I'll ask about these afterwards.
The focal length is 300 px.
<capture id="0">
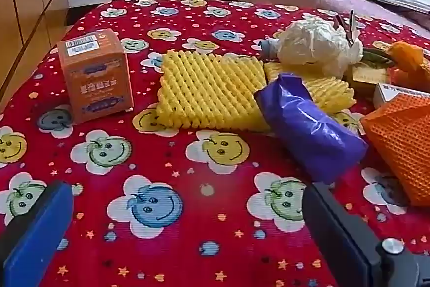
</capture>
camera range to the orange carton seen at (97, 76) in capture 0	19.4 cm
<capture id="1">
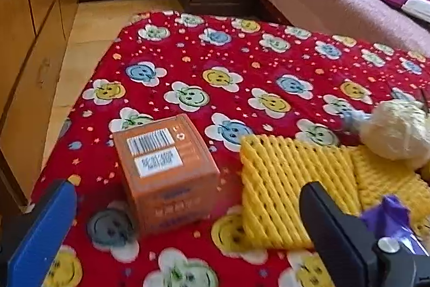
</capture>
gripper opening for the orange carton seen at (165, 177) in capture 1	4.5 cm
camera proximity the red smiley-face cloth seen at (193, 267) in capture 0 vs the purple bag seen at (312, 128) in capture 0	The red smiley-face cloth
